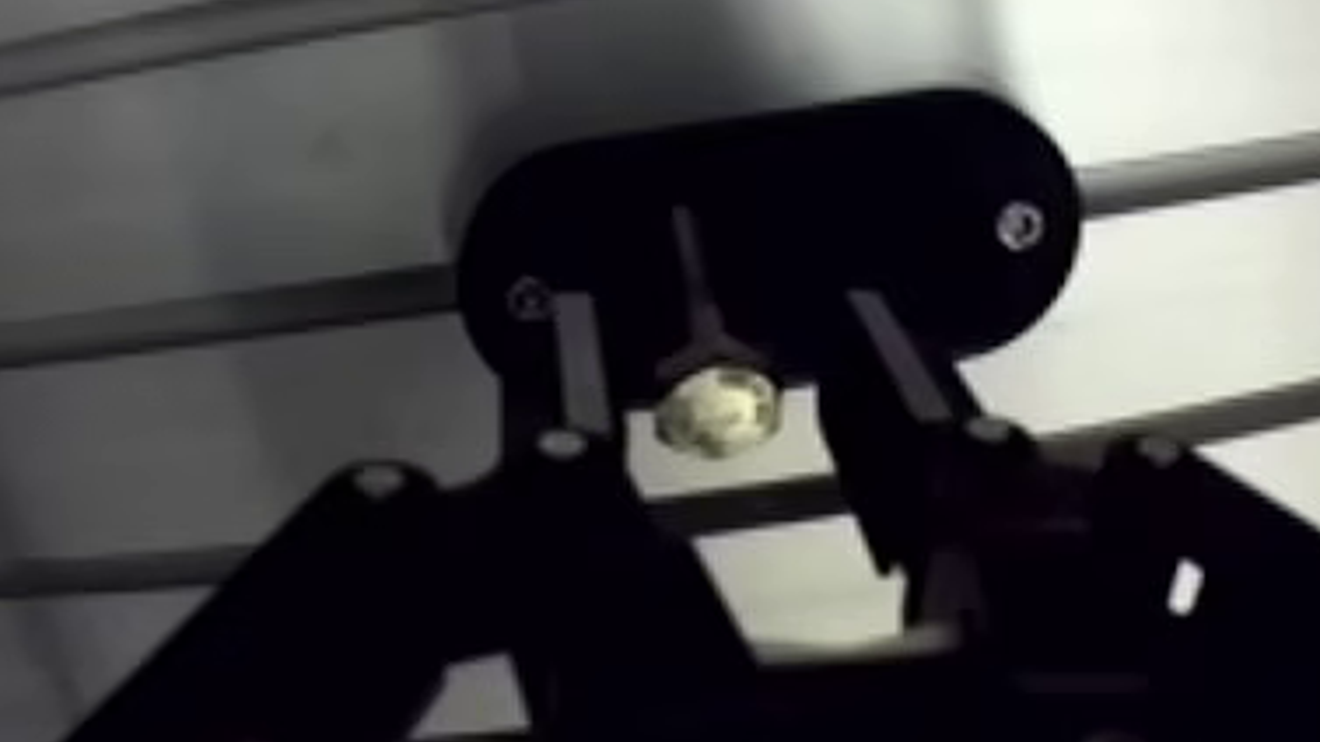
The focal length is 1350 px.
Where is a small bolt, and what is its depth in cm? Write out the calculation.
Location: (716, 414)
Edge pixels: (656, 411), (779, 411)
Size in the image = 779 − 656 = 123 px
Physical size ≈ 1.7 cm
Depth = focal length × physical size ÷ size in the image = 1350 × 1.7 ÷ 123 = 18.7 cm
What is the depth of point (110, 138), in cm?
22.3
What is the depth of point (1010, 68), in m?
0.210
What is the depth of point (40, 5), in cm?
21.6
